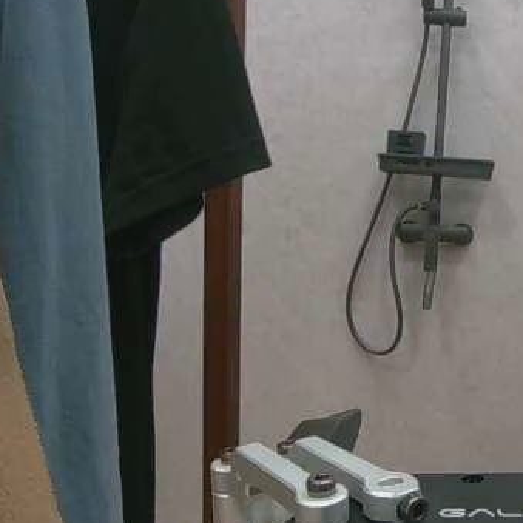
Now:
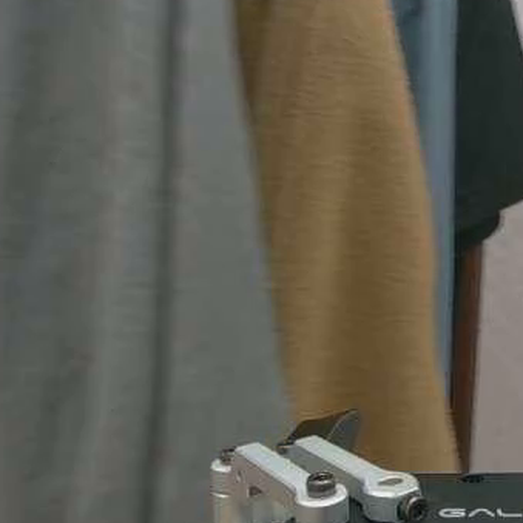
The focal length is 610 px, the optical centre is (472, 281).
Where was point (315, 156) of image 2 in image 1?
out of view
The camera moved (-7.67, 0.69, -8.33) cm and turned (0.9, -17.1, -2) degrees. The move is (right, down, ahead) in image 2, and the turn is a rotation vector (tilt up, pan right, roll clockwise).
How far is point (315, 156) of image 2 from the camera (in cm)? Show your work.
Match in image 1: out of view, so can't triangulate
Depth by eye ≈ 27.0 cm
